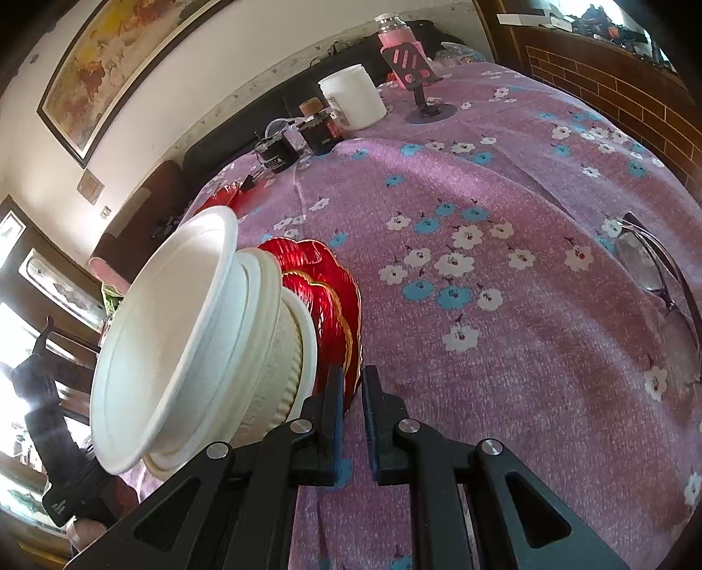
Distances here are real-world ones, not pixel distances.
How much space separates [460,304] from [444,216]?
0.087 metres

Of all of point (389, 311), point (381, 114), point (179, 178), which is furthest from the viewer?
point (179, 178)

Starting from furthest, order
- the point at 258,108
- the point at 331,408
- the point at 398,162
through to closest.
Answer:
1. the point at 258,108
2. the point at 398,162
3. the point at 331,408

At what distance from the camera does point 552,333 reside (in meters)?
0.124

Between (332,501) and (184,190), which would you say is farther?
(184,190)

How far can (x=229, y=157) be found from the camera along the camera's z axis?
1.356 meters

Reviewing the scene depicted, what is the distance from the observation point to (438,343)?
0.519ft

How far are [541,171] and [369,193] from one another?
0.184m

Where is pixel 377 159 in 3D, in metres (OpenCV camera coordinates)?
(0.038, -0.177, 0.298)

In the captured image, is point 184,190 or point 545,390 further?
point 184,190

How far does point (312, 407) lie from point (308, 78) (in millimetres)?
1599

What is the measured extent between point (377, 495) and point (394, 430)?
8.3cm

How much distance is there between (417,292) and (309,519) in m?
0.170

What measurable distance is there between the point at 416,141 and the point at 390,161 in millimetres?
55

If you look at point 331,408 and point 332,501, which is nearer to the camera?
point 331,408

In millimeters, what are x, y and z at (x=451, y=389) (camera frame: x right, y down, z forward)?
(60, 49, 139)

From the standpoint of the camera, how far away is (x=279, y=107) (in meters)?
1.181

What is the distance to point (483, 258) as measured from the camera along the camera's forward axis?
6.79 inches

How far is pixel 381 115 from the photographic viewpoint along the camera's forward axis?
1.235 ft

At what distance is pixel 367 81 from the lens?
32.9 cm

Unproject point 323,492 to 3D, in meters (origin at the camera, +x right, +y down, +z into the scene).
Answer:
(-0.014, 0.116, 0.135)

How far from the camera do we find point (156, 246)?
4.076ft

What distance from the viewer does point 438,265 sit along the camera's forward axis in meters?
0.187
